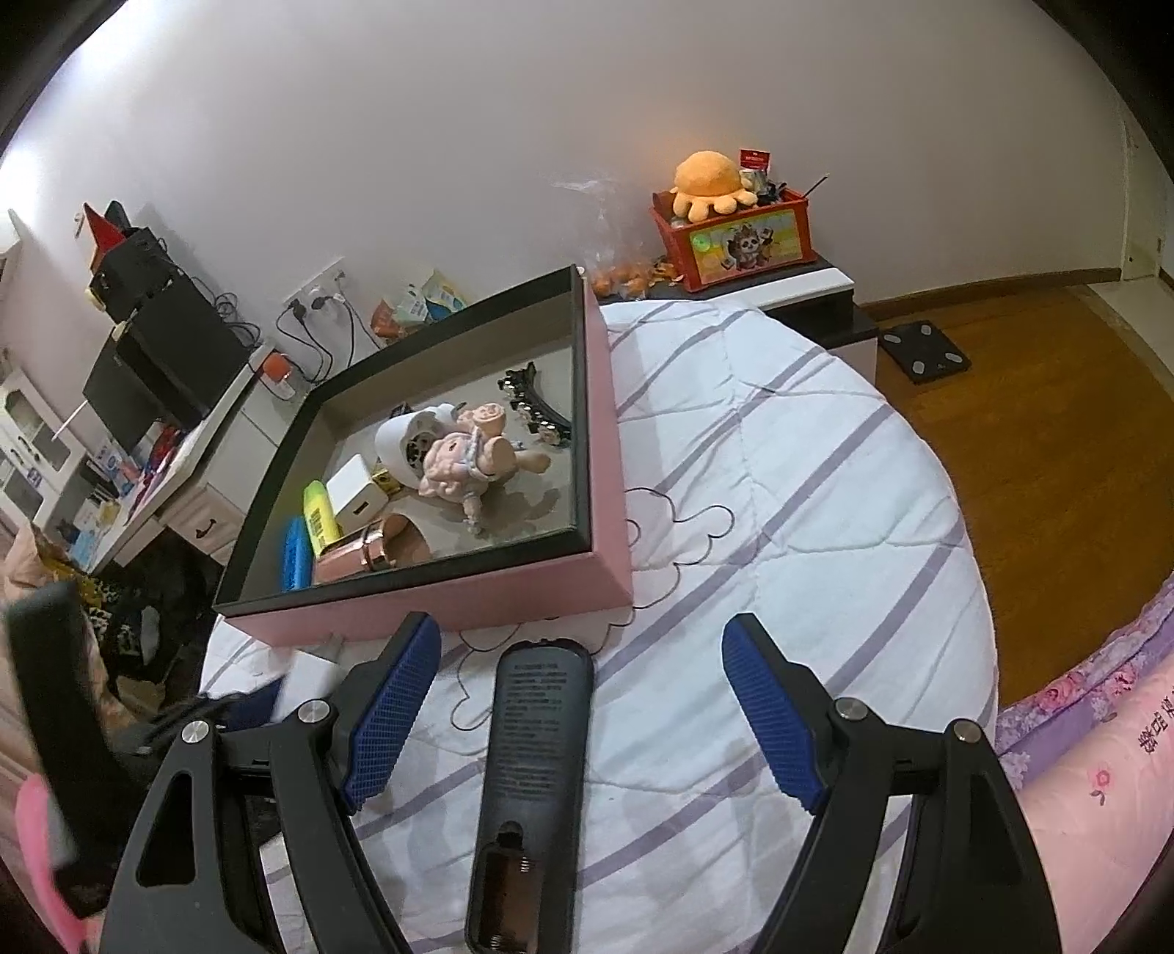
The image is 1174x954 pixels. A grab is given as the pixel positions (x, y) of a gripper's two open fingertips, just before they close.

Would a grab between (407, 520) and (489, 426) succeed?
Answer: No

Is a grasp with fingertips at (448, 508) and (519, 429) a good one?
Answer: Yes

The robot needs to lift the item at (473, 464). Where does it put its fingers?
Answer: [[441, 509], [517, 422]]

